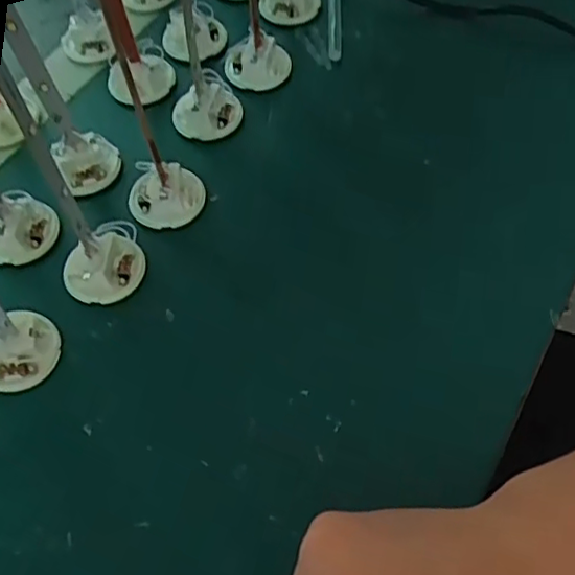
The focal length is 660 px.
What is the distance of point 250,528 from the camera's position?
10.29 inches

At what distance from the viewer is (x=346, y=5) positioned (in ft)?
1.411

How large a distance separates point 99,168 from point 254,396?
15.8 cm

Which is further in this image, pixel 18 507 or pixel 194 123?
pixel 194 123

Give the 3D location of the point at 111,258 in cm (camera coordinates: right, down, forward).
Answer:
(-8.5, -1.4, 32.5)

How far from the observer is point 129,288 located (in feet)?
1.059

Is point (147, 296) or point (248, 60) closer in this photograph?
point (147, 296)

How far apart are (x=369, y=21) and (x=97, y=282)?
0.240 meters

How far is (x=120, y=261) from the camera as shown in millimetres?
323

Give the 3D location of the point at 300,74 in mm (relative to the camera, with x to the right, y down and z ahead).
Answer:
(8, -129, 406)

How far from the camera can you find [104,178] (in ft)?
1.194

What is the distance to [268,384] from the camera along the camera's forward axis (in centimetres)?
29.2

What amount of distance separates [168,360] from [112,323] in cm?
3.5

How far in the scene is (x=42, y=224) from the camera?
0.341 m

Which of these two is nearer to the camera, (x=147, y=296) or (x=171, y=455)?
(x=171, y=455)

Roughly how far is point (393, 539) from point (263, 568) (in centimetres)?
7.0

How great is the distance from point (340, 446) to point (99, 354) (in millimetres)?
118

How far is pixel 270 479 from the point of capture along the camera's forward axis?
27.2 centimetres

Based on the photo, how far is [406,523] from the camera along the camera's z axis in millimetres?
217

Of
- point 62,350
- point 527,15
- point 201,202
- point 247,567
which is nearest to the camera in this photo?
point 247,567

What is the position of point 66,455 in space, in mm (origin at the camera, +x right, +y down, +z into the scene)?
(-94, 71, 283)

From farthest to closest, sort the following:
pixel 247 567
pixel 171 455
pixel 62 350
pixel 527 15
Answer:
pixel 527 15 > pixel 62 350 > pixel 171 455 > pixel 247 567

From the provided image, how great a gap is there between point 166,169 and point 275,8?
0.530 ft
